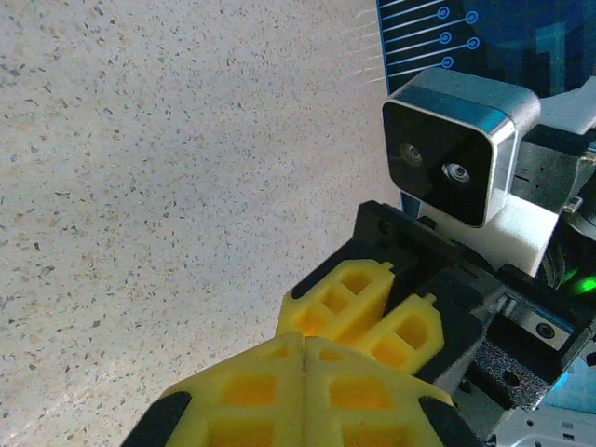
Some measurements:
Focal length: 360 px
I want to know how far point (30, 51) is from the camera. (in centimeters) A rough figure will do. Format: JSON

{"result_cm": 16}

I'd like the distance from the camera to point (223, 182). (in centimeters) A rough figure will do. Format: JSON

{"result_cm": 26}

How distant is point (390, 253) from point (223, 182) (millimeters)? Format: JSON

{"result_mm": 155}

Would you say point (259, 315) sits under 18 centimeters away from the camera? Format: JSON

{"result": false}

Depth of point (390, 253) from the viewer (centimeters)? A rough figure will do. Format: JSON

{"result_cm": 14}

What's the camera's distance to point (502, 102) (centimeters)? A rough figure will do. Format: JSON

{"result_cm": 10}

